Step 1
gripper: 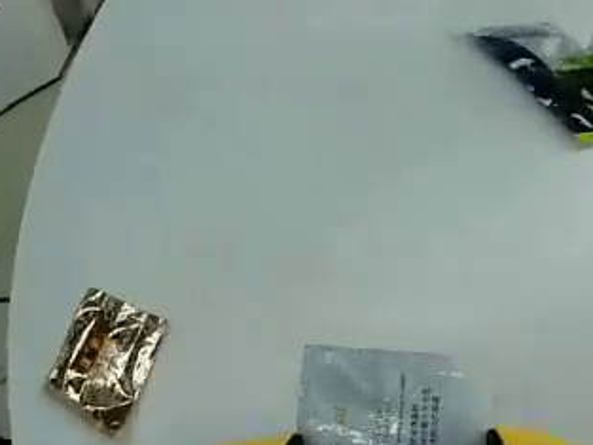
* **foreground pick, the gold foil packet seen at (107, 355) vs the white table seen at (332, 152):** The gold foil packet.
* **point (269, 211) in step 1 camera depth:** 21.3 centimeters.
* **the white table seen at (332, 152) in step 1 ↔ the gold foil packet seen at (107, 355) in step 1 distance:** 16.6 centimeters.
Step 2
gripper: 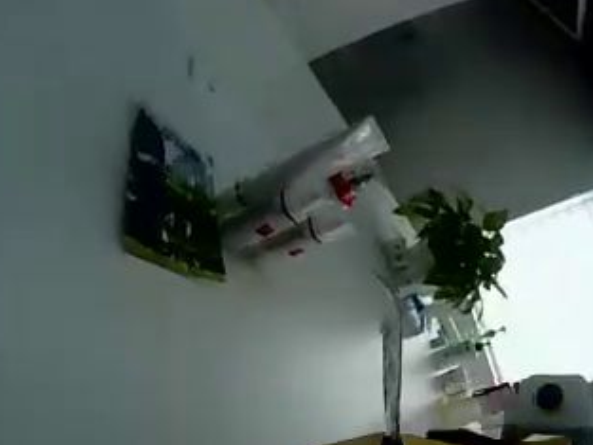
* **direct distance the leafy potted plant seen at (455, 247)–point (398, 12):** 220.3 centimeters.
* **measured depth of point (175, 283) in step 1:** 19.7 centimeters.
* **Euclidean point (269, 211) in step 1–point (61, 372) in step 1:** 14.5 centimeters.
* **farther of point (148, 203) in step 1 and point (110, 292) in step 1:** Point (148, 203) in step 1.
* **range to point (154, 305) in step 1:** 19.1 centimeters.
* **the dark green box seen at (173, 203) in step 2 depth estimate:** 34.7 centimeters.
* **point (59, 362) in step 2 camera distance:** 19.1 centimeters.
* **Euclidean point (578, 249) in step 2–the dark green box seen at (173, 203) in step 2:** 256.9 centimeters.
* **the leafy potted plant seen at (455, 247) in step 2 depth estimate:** 105.5 centimeters.
